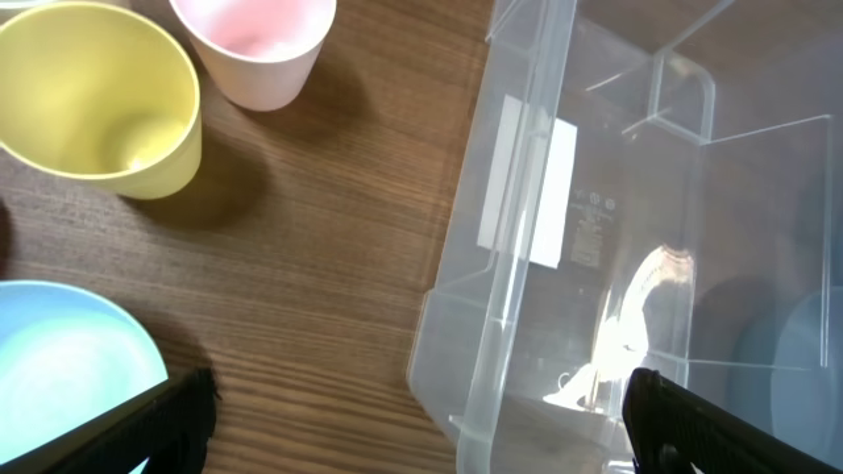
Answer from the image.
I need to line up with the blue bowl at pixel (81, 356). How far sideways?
left 18 cm

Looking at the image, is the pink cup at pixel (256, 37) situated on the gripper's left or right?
left

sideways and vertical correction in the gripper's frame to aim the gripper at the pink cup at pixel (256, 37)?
left 11 cm / up 7 cm

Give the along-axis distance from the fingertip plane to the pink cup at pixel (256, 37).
approximately 23 cm

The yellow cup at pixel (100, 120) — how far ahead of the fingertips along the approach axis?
approximately 17 cm

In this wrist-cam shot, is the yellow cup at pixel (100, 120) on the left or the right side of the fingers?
left

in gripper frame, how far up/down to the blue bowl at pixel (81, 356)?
down 8 cm

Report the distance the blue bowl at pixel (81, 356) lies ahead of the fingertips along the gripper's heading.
approximately 10 cm

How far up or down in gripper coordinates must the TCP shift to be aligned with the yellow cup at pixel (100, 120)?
up 3 cm

